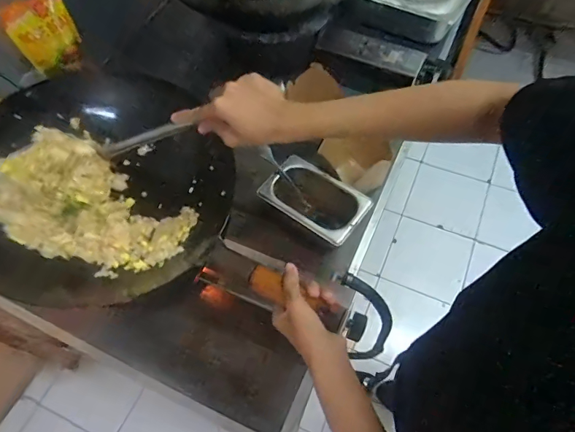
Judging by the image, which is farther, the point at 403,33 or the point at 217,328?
the point at 403,33

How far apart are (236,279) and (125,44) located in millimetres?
768

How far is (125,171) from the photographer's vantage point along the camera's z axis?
703mm

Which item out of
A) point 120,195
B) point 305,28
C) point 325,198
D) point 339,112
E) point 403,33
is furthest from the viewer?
point 403,33

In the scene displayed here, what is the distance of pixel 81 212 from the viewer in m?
0.618

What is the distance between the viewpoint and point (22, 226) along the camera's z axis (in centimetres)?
58.8

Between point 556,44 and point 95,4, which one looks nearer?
point 95,4

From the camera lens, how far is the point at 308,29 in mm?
895

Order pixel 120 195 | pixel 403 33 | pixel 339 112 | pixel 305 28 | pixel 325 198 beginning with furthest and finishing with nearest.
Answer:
1. pixel 403 33
2. pixel 305 28
3. pixel 325 198
4. pixel 120 195
5. pixel 339 112

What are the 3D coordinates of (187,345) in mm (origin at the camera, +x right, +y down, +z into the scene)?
(-167, 216, 688)

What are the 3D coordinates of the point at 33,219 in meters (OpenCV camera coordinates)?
(-0.363, 0.005, 0.591)

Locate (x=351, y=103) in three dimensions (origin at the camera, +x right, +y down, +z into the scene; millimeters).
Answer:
(73, -129, 473)

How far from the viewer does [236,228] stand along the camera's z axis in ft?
2.709

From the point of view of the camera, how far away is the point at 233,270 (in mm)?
541

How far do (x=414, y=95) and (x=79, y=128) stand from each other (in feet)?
1.788

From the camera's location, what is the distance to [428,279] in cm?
154.1

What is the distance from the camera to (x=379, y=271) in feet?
5.115

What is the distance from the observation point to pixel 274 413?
62.6 cm

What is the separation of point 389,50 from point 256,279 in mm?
664

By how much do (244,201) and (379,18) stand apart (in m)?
0.589

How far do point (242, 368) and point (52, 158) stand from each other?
42.4 centimetres

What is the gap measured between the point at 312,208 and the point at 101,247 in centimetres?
36.1

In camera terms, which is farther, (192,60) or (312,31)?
(192,60)
